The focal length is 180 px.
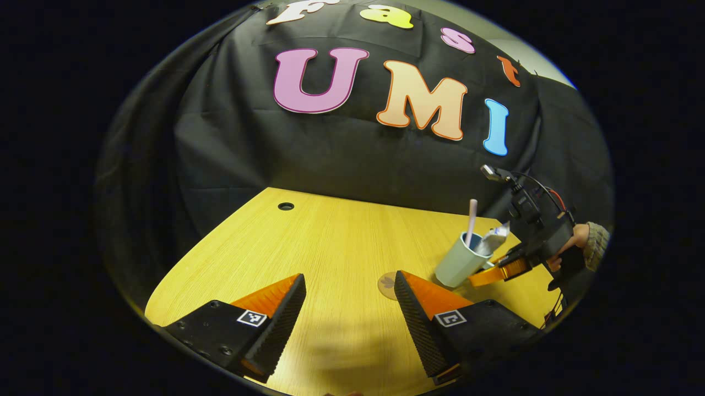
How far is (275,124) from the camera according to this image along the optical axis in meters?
0.477

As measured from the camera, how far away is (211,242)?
292 millimetres

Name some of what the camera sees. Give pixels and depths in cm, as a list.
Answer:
- coaster [388,285]: 30.4 cm
- desktop [308,242]: 39.3 cm
- cup [456,265]: 25.1 cm

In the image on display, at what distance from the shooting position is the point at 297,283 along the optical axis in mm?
120

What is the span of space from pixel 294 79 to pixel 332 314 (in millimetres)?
678

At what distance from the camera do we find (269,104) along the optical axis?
43.4cm

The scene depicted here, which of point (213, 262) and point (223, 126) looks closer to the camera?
point (213, 262)

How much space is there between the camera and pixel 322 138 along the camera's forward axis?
526 millimetres

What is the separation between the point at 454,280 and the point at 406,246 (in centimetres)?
19.4

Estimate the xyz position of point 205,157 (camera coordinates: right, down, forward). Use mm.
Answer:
(-514, -182, 435)

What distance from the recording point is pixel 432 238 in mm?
493

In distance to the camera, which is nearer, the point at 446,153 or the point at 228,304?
the point at 228,304

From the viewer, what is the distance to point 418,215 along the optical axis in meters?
0.640

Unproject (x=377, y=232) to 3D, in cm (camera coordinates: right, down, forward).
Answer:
(7.0, 9.6, 48.5)

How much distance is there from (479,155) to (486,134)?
0.116 metres

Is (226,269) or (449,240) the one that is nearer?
(226,269)

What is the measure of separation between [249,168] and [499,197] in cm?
113.0

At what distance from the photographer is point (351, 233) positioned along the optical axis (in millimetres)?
460
